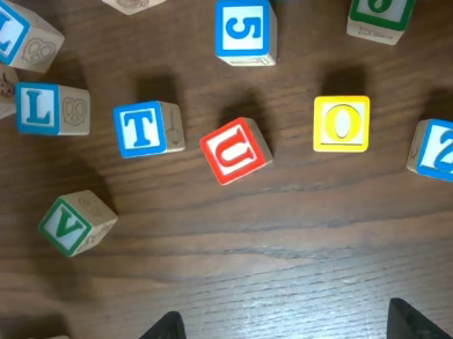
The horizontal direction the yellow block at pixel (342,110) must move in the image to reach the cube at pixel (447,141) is right.
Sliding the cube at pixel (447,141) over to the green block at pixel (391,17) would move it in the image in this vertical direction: up.
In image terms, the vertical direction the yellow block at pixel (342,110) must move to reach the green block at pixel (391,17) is up.
